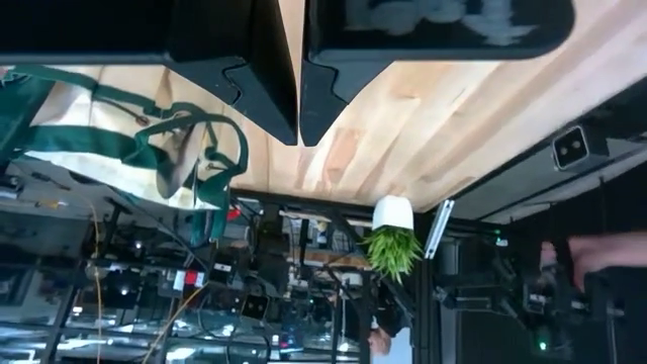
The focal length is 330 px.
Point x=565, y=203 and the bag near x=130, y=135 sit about 345 centimeters from each other.
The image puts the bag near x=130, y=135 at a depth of 25 centimeters.
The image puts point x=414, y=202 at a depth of 72 centimeters.
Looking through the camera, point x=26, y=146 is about 24 centimeters away.
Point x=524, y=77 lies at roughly 33 centimeters from the camera.
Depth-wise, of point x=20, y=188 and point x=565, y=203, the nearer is point x=565, y=203.
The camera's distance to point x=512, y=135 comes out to 44 centimeters.
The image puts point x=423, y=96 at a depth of 38 centimeters.
